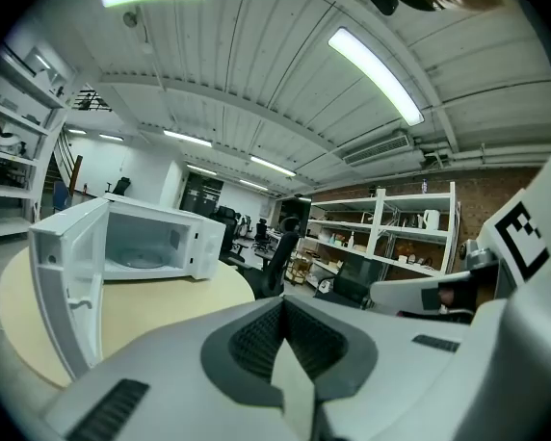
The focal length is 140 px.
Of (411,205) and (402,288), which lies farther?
(411,205)

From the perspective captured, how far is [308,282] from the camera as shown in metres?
3.108

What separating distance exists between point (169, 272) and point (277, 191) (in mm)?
5026

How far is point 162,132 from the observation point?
315.4 cm

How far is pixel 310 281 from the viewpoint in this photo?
3.004 metres

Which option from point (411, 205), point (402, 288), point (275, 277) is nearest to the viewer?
point (402, 288)

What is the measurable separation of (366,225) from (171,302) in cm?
250.8

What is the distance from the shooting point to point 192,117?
8.779ft

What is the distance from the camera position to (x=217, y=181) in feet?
16.061

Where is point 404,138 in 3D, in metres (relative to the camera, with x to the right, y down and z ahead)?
(1.823, -1.202, 1.493)

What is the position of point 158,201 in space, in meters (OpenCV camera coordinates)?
(-3.752, -0.619, 3.968)

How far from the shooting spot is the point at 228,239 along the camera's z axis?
241.1 cm

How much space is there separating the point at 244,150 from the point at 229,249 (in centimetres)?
296.0

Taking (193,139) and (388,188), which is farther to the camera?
(193,139)

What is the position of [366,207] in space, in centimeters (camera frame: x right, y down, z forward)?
(176.9, -26.2, 253.7)

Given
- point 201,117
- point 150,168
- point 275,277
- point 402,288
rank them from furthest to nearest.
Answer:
point 150,168 → point 201,117 → point 275,277 → point 402,288

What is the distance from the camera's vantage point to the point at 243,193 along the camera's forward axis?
5.197 metres

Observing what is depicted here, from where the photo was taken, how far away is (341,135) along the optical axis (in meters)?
2.278

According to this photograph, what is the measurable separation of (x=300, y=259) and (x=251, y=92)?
3387mm

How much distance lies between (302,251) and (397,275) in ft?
6.934

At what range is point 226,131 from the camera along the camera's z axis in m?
3.109

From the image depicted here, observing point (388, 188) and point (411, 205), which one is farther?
point (388, 188)

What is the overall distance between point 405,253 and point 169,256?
2434mm
